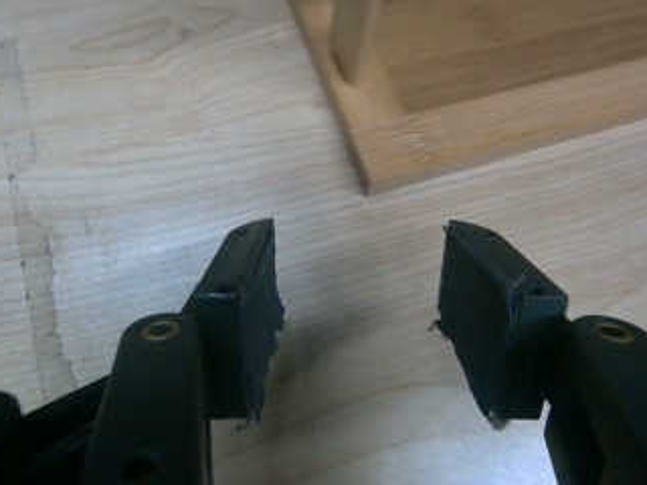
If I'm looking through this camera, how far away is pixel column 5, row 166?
136 mm or so.

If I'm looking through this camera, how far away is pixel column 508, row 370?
77 mm or so.

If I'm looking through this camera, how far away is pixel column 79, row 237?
130 mm or so.

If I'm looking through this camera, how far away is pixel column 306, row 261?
133 mm or so.

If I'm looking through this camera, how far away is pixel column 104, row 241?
130 mm or so.

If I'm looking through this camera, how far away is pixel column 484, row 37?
167 mm or so.

